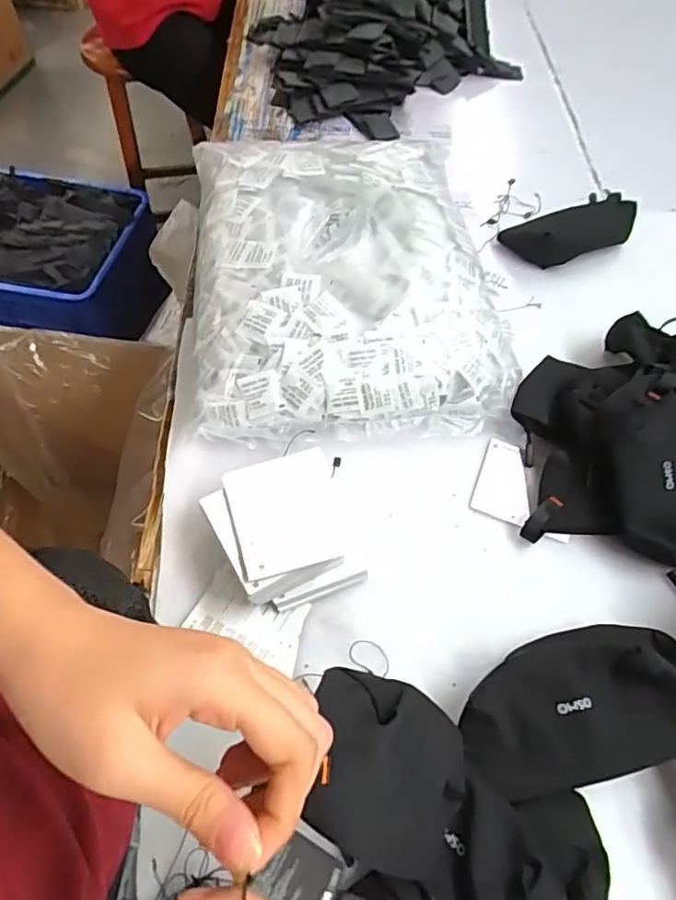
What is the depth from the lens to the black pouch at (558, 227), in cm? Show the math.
Edge pixels: (504, 248), (637, 204)
Physical span across the line of sight: about 19.4 cm
Span in pixels = sqrt((637 - 504)^2 + (248 - 204)^2) = 140 px
Focal length: about 560 px
Depth = focal length * physical span / span in pixels = 560 * 19.4 / 140 = 77.6 cm
